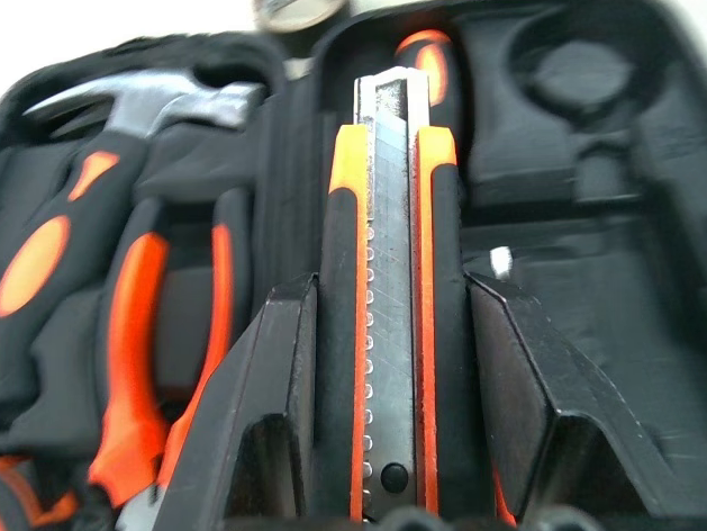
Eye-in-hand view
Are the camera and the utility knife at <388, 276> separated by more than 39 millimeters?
Yep.
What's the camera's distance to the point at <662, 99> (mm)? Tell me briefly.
I'd say 155 millimeters.
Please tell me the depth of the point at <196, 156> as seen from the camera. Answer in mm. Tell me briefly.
175 millimeters from the camera.
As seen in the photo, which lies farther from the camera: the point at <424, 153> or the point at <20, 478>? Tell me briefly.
the point at <20, 478>
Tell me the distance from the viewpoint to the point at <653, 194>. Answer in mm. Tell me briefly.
148 millimeters or so.
